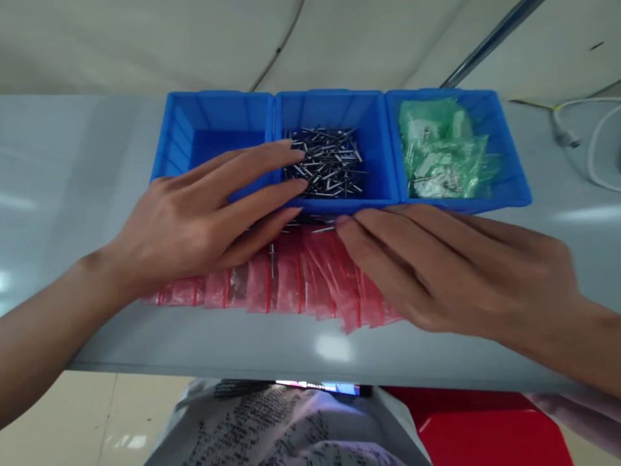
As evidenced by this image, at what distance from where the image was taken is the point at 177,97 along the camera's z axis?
16.4 cm

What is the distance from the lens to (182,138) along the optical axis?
0.181m

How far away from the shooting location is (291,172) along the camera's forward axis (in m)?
0.211

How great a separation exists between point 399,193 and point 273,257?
0.122m

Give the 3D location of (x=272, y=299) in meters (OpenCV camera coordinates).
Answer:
(-0.032, 0.073, 0.167)

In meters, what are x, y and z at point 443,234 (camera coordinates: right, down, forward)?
(0.062, 0.001, 0.114)

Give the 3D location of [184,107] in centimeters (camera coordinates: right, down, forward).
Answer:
(-12.1, -16.2, 17.5)

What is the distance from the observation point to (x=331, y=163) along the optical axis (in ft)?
0.699

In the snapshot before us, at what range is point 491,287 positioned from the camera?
9.7cm

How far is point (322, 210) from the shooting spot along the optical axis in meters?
0.160

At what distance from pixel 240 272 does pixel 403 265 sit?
0.407 feet

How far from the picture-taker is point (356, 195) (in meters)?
0.218

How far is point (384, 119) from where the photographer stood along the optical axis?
19.1 cm

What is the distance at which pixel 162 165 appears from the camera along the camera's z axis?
146 mm
